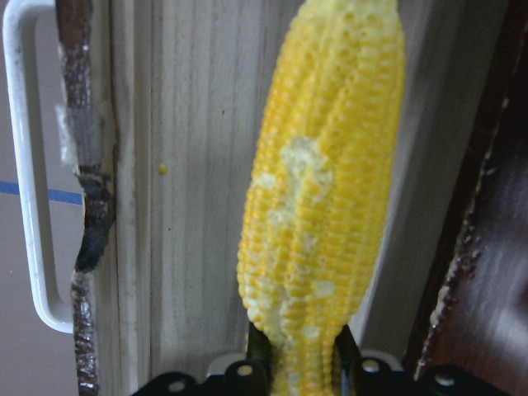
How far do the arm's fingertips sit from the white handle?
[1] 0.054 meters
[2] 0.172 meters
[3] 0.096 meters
[2] 0.172 meters

